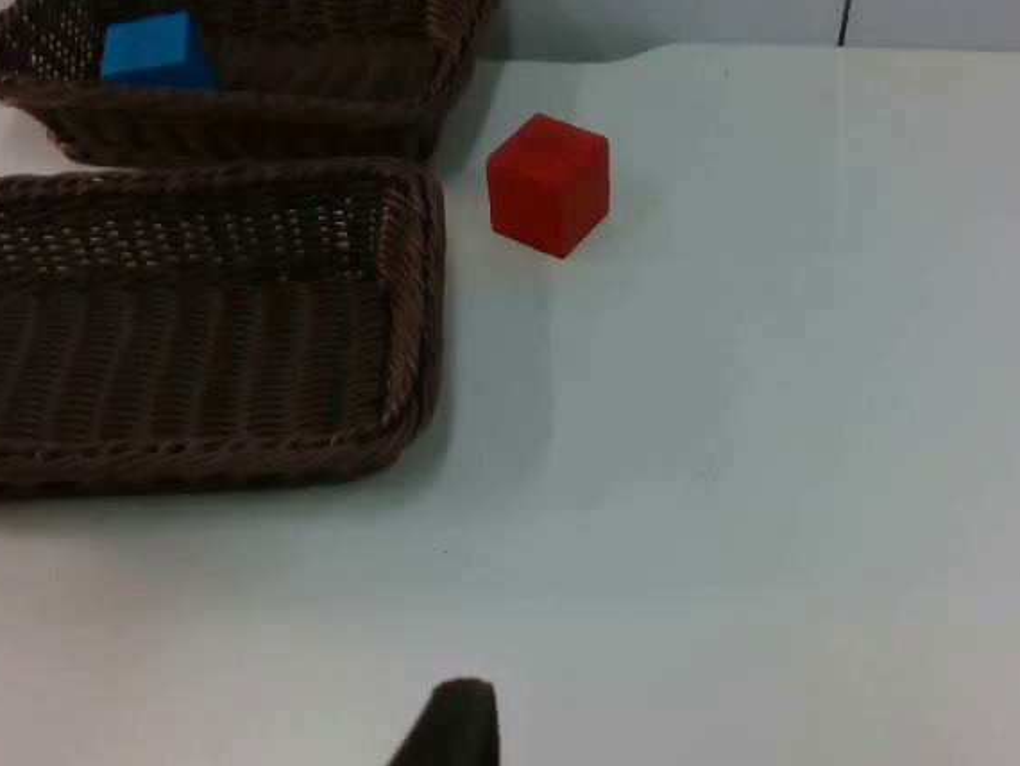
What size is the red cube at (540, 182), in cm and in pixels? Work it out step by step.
True size: about 7.3 cm
Edges: (487, 163), (608, 206)
Size in the image = sqrt((608 - 487)^2 + (206 - 163)^2) = 128 px
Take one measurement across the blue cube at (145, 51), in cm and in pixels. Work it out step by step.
True size: about 5.5 cm
Edges: (104, 51), (204, 51)
Size in the image = 204 - 104 = 100 px
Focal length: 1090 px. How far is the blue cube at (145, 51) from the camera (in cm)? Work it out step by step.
Distance from the camera = focal length * true size / size in the image = 1090 * 5.5 / 100 = 60.0 cm
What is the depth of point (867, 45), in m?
0.714
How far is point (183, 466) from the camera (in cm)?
44.2
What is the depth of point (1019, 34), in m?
0.697
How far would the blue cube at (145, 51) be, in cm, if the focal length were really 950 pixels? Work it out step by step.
Distance from the camera = focal length * true size / size in the image = 950 * 5.5 / 100 = 52.2 cm
